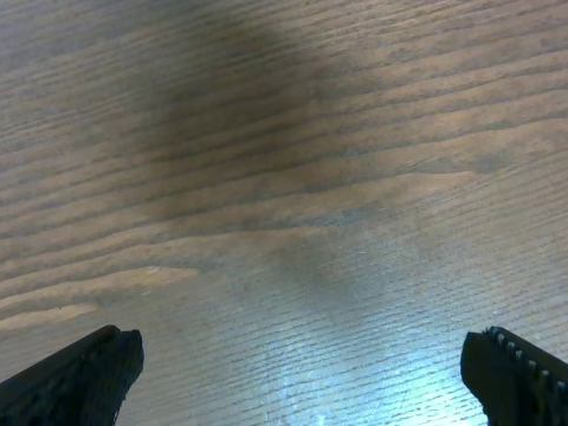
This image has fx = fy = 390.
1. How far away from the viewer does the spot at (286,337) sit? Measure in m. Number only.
0.210
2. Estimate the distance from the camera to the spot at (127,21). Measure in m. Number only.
0.223
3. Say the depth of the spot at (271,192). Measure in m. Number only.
0.213
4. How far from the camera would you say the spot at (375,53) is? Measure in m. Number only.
0.211
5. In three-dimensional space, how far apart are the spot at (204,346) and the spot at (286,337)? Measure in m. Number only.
0.046
